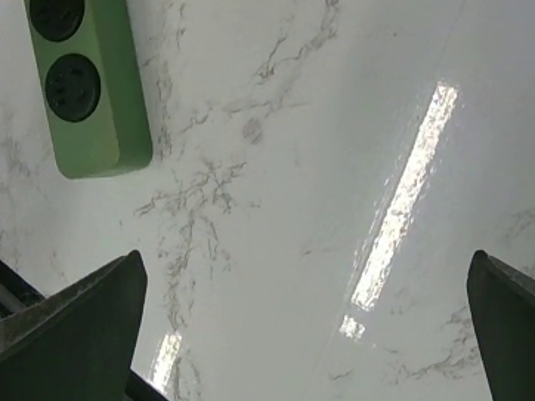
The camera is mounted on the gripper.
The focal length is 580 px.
If the camera were level and pointing due south, would the strip be toward the west or east?
a) east b) west
a) east
In a 1x2 grid whose cells are indexed by decreasing x, which cell contains the strip, column 1 or column 0?
a) column 0 b) column 1
b) column 1
